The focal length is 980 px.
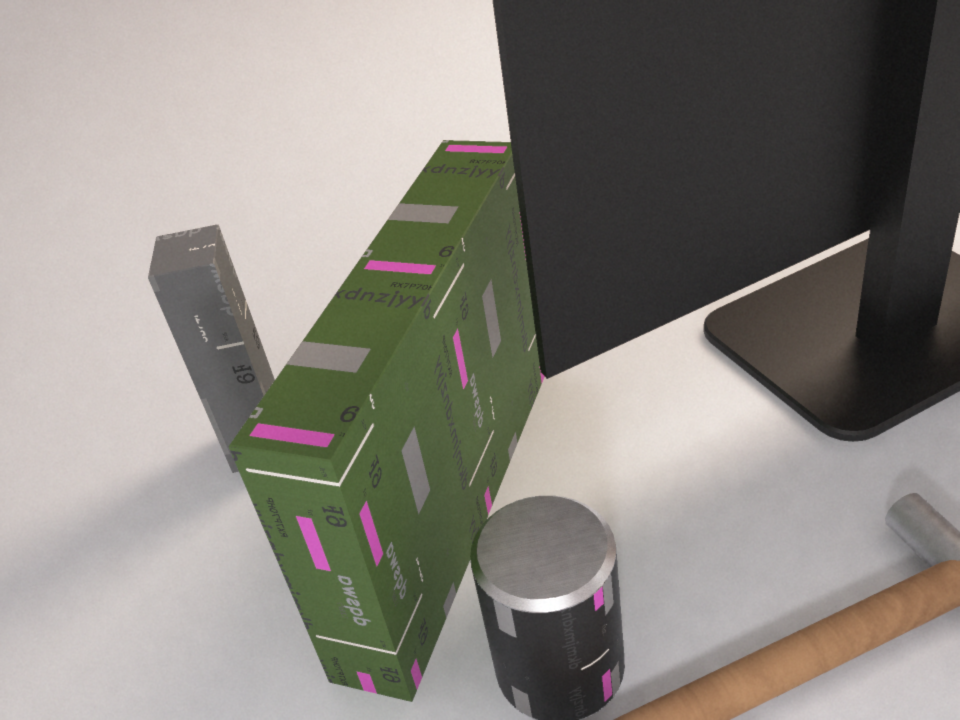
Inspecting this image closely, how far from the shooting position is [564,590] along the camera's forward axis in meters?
0.469

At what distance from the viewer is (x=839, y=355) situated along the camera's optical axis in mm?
715

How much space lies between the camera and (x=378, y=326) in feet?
1.647

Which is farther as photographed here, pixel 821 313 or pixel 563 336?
pixel 821 313

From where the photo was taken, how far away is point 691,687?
20.26 inches

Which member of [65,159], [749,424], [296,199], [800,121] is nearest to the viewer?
[800,121]

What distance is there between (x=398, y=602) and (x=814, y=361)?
36.9cm

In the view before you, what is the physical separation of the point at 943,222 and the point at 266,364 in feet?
1.585

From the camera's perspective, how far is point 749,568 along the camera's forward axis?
0.595 metres

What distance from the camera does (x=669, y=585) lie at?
0.594m

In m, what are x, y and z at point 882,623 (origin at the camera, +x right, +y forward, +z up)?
(0.218, 0.529, -0.143)

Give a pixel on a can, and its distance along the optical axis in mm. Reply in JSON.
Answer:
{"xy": [551, 606], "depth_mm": 466}

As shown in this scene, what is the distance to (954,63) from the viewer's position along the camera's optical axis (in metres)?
0.581

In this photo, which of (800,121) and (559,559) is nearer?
(559,559)

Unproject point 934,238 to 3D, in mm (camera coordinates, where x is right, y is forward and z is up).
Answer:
(310, 666, 83)

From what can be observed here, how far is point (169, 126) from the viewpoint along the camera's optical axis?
1.214 metres

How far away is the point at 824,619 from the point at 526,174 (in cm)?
29.3

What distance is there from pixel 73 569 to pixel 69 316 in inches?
12.75
